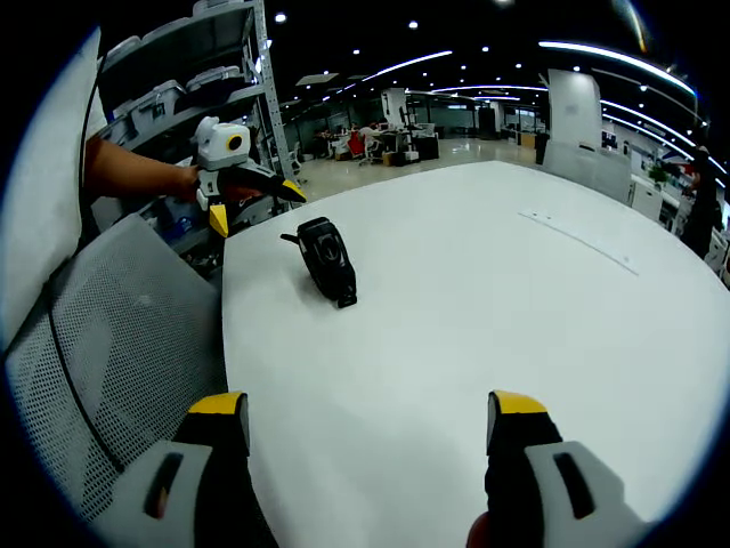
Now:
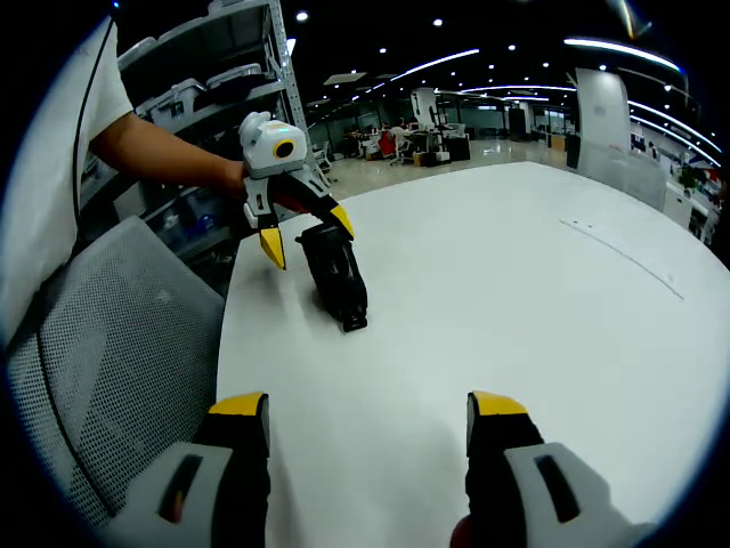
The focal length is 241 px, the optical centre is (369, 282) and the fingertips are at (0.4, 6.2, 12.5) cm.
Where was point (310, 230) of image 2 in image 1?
[306, 224]
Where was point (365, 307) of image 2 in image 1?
[354, 288]
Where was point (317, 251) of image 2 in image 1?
[314, 242]
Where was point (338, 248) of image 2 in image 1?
[332, 238]
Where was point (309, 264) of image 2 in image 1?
[304, 254]
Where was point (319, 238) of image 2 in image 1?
[315, 230]
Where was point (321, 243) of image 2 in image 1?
[317, 236]
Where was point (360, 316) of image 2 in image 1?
[351, 294]
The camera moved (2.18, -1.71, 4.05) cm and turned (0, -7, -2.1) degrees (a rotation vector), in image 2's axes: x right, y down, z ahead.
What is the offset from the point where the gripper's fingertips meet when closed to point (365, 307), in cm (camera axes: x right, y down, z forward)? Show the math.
Same point in image 1: (354, 288)
Lens distortion: small
Corrected for the turn = (354, 288) rotated by (0, 7, 2.1) degrees = (383, 288)
Parallax in y = 288 - 307 = -19 px
Pixels from centre = 288 - 282 = 6 px
Depth = (focal length * move down - pixels from centre * move ahead) / parallax = (241 * (-1.71) - 6 * 4.05) / (-19) = (-412.11 - 24.3) / (-19) = -436.41 / (-19) = 23.0 cm
Right of the camera = (x - centre x) * depth / focal length = (365 - 369) * 23.0 / 241 = -0.4 cm
Down from the camera = (y - centre y) * depth / focal length = (307 - 282) * 23.0 / 241 = 2.4 cm
From the fingertips = (right, down, depth) - fingertips = (-0.4, 2.4, 23.0) - (0.4, 6.2, 12.5) = (-0.8, -3.8, 10.5) cm
Would closing now pinch that exact spot? no
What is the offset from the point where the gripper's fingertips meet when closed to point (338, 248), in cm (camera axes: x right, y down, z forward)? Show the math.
Same point in image 1: (332, 238)
Lens distortion: small
Corrected for the turn = (332, 238) rotated by (0, 7, 2.1) degrees = (363, 238)
Parallax in x = 363 - 338 = 25 px
Pixels from centre = 363 - 369 = -6 px
Depth = (focal length * move right - pixels from centre * move ahead) / parallax = (241 * 2.18 - (-6) * 4.05) / 25 = (525.38 - (-24.3)) / 25 = 549.68 / 25 = 22.0 cm
Right of the camera = (x - centre x) * depth / focal length = (338 - 369) * 22.0 / 241 = -2.8 cm
Down from the camera = (y - centre y) * depth / focal length = (248 - 282) * 22.0 / 241 = -3.1 cm
From the fingertips = (right, down, depth) - fingertips = (-2.8, -3.1, 22.0) - (0.4, 6.2, 12.5) = (-3.2, -9.3, 9.5) cm
Would closing now pinch that exact spot? no
